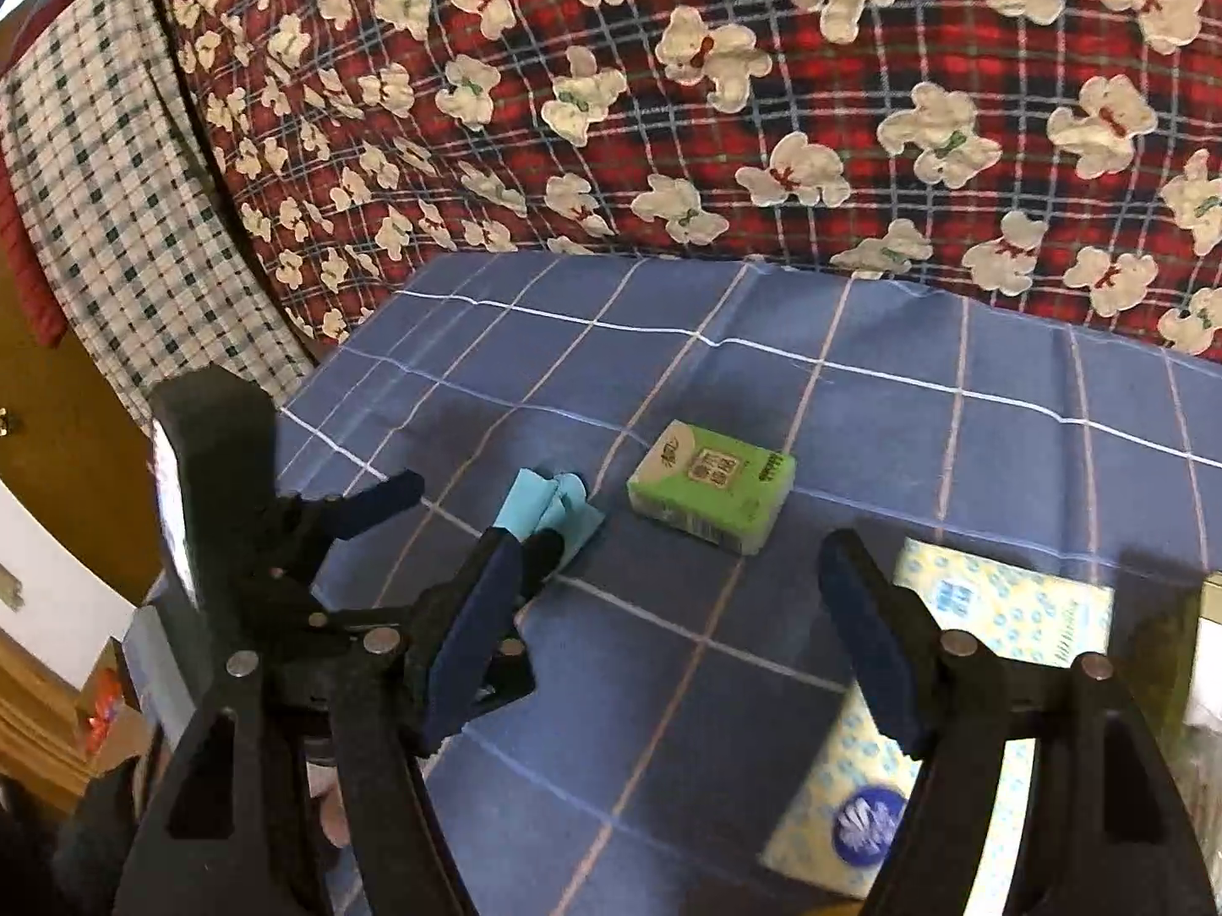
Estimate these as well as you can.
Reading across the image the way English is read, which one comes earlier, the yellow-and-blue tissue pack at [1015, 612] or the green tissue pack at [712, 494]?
the green tissue pack
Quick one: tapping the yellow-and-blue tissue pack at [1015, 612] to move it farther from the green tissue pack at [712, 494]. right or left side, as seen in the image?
left
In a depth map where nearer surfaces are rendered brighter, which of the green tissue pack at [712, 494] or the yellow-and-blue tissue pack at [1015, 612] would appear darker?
the green tissue pack
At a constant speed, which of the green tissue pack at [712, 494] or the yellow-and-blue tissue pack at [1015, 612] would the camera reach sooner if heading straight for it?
the yellow-and-blue tissue pack
